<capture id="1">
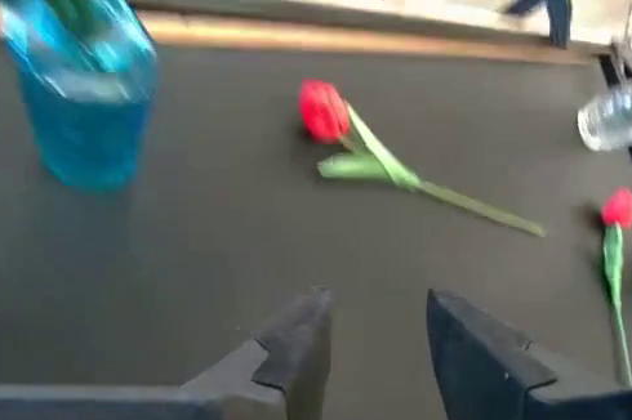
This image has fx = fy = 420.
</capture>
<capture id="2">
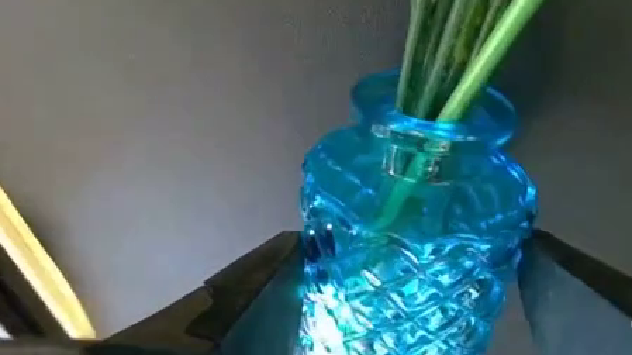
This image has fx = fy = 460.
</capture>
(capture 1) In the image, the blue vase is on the left.
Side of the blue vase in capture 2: right.
